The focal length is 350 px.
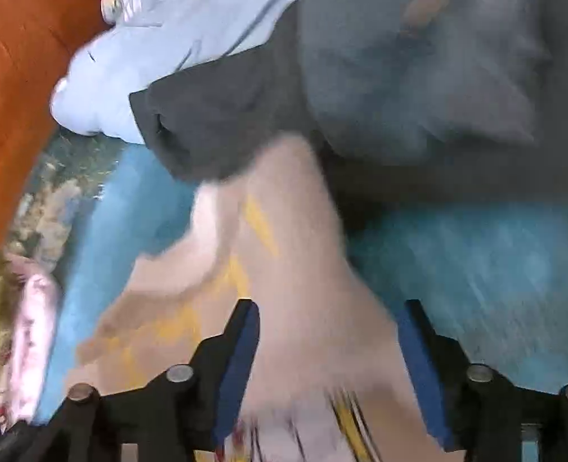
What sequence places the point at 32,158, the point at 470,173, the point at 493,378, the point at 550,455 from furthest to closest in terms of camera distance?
the point at 32,158
the point at 470,173
the point at 493,378
the point at 550,455

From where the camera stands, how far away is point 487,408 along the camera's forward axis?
0.06m

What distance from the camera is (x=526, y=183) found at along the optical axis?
159 millimetres

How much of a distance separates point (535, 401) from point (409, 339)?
0.04 metres

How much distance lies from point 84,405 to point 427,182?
0.671 feet

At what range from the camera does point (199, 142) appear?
35.7 cm

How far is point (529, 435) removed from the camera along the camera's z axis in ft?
0.18

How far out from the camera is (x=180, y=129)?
1.224ft

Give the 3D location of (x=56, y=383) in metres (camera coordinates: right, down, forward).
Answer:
(-0.320, 0.208, 0.365)

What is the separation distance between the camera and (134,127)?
460 mm

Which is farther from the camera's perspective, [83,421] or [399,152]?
[399,152]

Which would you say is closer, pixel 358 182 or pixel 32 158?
pixel 358 182

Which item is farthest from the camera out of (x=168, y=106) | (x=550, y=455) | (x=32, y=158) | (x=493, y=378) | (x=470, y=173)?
(x=32, y=158)

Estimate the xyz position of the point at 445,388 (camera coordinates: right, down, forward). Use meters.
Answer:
(0.037, 0.038, 0.068)

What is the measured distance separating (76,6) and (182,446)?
116.8cm

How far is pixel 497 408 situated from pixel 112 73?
0.60 metres

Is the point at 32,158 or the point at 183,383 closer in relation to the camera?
the point at 183,383

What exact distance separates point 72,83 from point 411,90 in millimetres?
638

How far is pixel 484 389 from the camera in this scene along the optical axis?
0.07m

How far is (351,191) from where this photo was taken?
0.23 metres

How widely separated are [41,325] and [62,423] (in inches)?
18.57

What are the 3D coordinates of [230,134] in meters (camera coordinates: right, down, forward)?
(-0.054, -0.094, 0.327)

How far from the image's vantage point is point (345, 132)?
0.735ft
